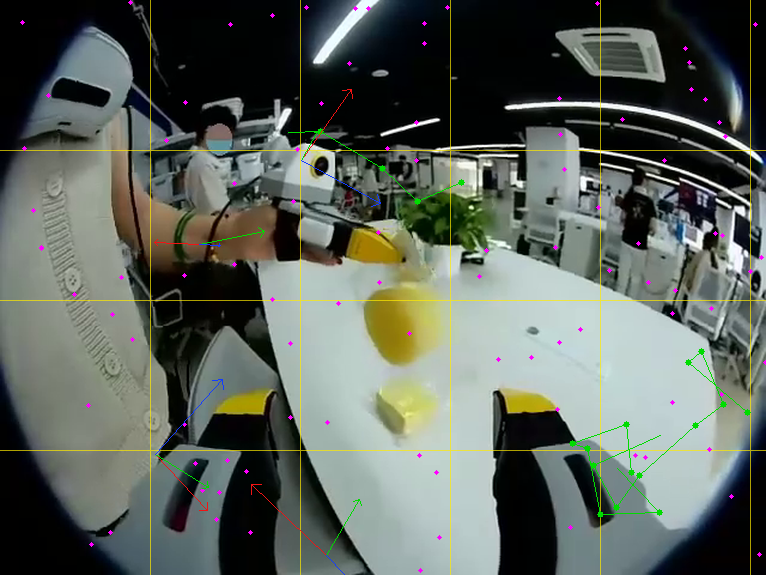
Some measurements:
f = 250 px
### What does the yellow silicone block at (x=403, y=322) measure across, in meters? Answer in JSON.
{"value_m": 0.074}

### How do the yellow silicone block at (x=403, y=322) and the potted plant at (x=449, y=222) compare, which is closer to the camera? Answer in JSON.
{"value": "yellow silicone block"}

